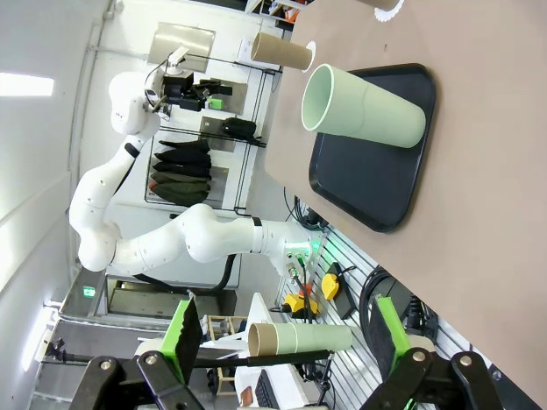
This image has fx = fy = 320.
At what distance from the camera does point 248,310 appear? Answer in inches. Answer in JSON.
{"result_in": 161.4}
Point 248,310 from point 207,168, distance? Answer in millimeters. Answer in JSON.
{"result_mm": 1953}
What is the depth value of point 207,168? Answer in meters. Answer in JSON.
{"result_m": 4.046}
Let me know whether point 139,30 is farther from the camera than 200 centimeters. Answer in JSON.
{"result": true}
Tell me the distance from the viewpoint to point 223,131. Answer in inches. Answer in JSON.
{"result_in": 160.6}
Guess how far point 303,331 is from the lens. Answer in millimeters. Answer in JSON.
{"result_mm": 694}
